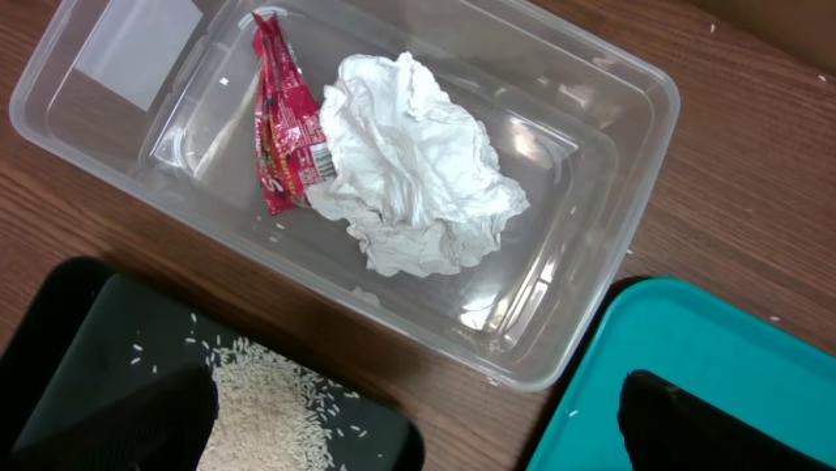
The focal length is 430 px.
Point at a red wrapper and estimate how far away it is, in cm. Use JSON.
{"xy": [291, 148], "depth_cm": 29.9}
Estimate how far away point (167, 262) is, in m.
0.32
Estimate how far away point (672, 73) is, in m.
0.34
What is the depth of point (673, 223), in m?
0.33
